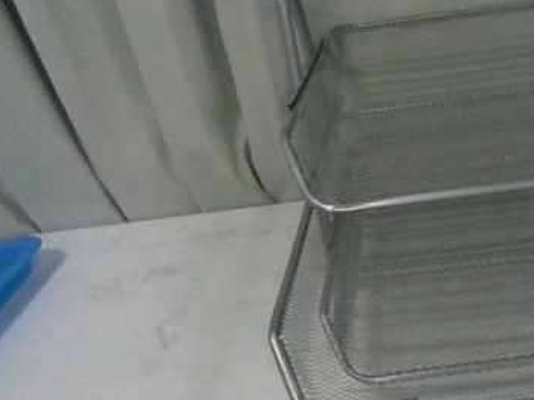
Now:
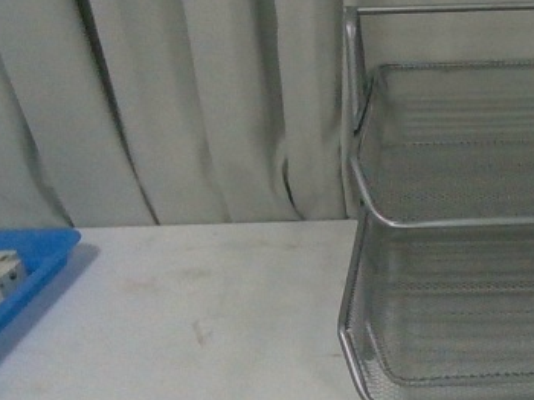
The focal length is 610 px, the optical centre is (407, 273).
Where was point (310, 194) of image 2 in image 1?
[278, 175]
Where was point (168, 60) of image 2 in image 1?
[105, 46]
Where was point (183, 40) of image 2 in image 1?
[117, 22]
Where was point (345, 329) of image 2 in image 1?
[277, 335]
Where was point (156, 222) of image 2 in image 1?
[124, 219]
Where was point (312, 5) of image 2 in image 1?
out of view
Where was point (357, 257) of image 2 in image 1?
[295, 248]
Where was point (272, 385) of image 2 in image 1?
[236, 389]
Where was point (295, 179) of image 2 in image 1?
[257, 161]
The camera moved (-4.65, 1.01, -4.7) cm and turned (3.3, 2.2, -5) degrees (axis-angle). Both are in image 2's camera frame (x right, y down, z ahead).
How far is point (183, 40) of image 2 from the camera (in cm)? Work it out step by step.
Same point in image 1: (117, 22)
Lens distortion: small
Without the rotation = (117, 22) rotated by (-3.3, -2.2, 5) degrees = (116, 33)
Disparity in x = 116 − 183 = -67 px
Pixels from centre = 116 − 407 = -291 px
Depth = (focal length × move right − pixels from centre × move ahead) / disparity = (610 × (-4.65) − (-291) × (-4.7)) / (-67) = (-2836.5 − 1367.7) / (-67) = -4204.2 / (-67) = 62.7 cm
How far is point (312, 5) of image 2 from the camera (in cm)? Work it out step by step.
Same point in image 1: out of view, so can't triangulate
Depth by eye ≈ 58.5 cm
